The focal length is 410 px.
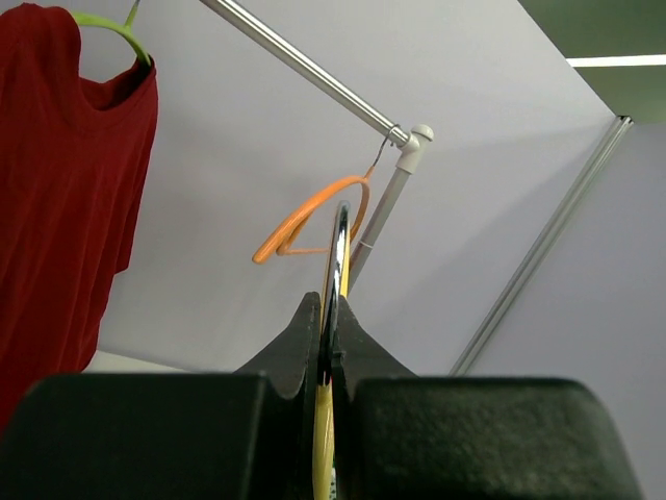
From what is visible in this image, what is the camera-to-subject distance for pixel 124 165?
459 millimetres

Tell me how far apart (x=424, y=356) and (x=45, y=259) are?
0.868 metres

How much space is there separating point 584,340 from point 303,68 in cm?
82.3

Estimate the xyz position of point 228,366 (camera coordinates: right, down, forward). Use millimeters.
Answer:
(-212, 224, 809)

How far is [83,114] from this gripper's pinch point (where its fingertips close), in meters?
0.297

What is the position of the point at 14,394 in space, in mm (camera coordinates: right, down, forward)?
(-284, 124, 356)

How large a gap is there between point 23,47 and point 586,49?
2.814 meters

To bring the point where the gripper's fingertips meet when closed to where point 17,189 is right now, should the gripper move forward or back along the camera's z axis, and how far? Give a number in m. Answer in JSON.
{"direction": "forward", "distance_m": 0.128}

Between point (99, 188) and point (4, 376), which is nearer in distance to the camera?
point (4, 376)

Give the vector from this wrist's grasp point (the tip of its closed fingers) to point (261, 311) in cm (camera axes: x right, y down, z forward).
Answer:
(-14.0, 9.4, 64.3)

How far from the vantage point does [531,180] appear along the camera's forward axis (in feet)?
3.117

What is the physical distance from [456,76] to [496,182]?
0.860ft

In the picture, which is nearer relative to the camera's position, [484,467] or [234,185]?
[484,467]

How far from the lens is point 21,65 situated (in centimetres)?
24.0

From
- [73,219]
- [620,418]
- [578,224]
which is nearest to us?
[73,219]

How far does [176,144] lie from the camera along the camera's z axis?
62.3 cm

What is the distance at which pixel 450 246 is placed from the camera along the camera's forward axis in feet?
3.027

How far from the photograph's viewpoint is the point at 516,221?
978 mm

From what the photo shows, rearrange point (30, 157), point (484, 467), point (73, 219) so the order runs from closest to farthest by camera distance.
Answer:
point (484, 467)
point (30, 157)
point (73, 219)

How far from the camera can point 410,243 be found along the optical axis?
875mm

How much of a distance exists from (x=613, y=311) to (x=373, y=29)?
2.446 feet

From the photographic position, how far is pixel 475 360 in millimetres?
1070

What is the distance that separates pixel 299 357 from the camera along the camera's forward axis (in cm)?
8.7

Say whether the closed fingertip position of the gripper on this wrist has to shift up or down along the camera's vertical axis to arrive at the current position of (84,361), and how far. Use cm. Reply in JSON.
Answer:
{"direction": "down", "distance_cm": 13.3}

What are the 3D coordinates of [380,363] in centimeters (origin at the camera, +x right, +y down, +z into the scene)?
(1.0, 2.3, 8.5)

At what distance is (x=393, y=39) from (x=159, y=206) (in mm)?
486

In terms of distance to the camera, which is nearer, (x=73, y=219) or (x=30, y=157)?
(x=30, y=157)
